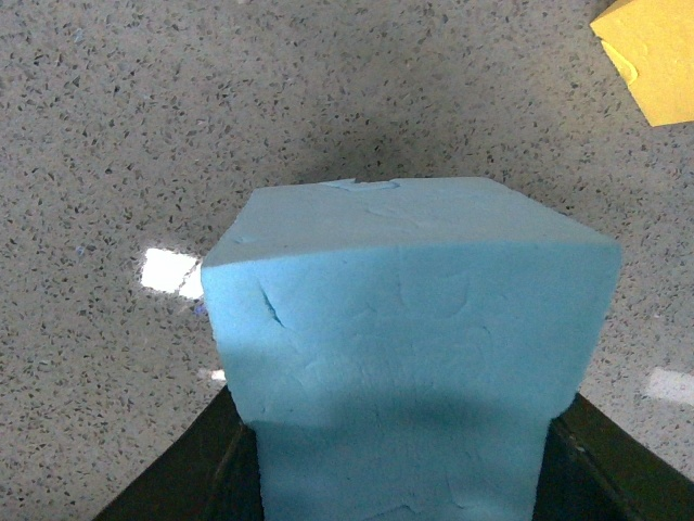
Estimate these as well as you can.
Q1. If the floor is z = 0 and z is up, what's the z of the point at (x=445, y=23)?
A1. It's 0.000m up.

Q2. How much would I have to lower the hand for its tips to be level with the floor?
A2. I'd estimate 0.102m.

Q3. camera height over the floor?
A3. The camera is at 0.197m.

